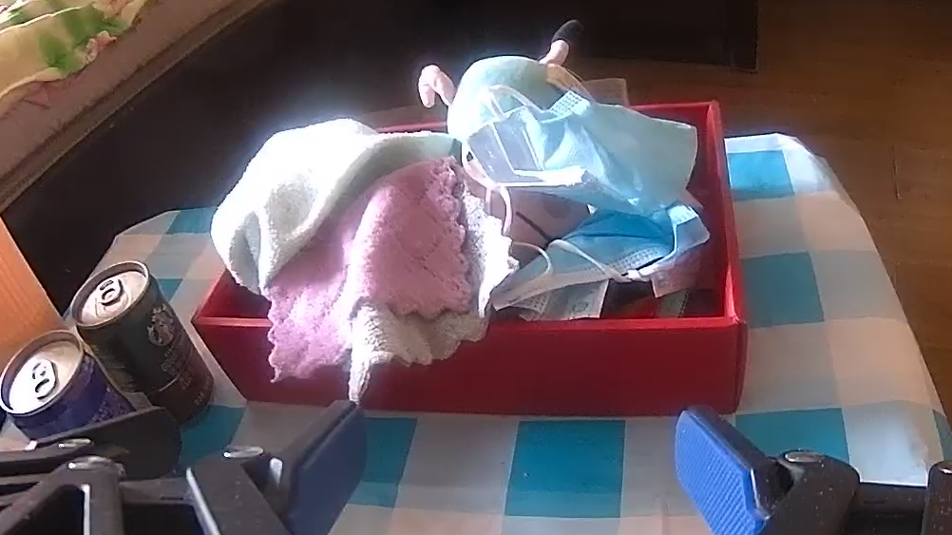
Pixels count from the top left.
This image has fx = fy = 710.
Question: Find the distance between the pink cloth located at (390,251) and the camera. Answer in a sentence.
Answer: In camera coordinates, the pink cloth located at (390,251) has a depth of 320 millimetres.

Question: From this vantage point, how far off is the red box located at (585,367)? Answer in a sentence.
Answer: Measured from the camera, the red box located at (585,367) is 320 millimetres away.

Question: Work out how far the mask located at (611,157) is from the camera's viewpoint. Answer in a sentence.
Answer: The distance between the camera and the mask located at (611,157) comes out to 328 millimetres.

Question: I'd like the real length of the mask located at (611,157), please. Answer in a sentence.
Answer: The longest measurement of the mask located at (611,157) is around 107 millimetres.

